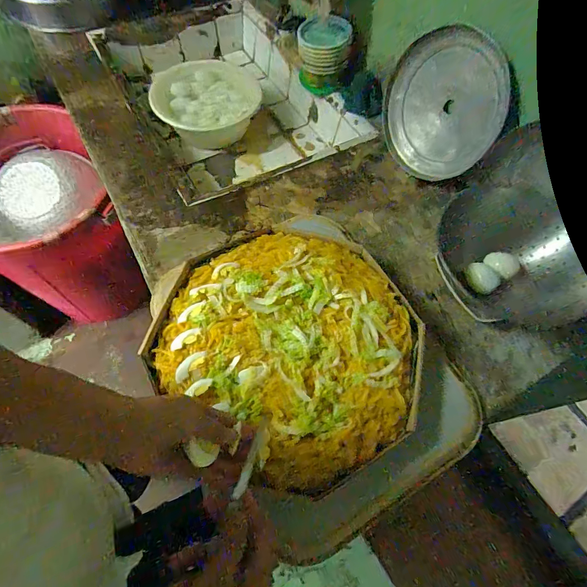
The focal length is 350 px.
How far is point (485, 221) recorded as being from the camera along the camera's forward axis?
0.58 m

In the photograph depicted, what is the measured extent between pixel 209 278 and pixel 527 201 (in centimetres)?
50.8

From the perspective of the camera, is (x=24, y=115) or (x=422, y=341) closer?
(x=422, y=341)

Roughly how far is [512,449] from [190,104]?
1274mm

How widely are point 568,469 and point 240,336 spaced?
1145mm

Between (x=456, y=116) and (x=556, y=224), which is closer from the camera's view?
(x=556, y=224)

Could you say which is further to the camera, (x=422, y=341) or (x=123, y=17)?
(x=123, y=17)

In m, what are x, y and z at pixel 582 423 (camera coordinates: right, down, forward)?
(0.927, 0.419, 1.114)

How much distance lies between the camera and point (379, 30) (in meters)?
0.70

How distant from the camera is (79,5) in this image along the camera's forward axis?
2.621ft

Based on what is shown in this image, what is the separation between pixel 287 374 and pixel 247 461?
0.11 meters

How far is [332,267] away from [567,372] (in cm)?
36.2

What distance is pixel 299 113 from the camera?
0.87 meters

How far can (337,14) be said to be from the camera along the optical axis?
2.322ft

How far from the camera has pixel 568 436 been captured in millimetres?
1082

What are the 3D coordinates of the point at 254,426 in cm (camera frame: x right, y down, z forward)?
(-4.6, 15.8, 41.3)

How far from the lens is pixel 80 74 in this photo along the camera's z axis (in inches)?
36.82

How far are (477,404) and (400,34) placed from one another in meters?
0.70

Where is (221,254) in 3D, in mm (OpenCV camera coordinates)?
(-109, -59, 535)

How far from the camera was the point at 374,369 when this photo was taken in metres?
0.45

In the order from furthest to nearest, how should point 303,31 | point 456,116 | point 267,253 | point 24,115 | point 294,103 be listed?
point 24,115 → point 294,103 → point 303,31 → point 456,116 → point 267,253

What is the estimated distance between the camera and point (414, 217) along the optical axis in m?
0.64

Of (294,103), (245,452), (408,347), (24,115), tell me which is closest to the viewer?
(245,452)
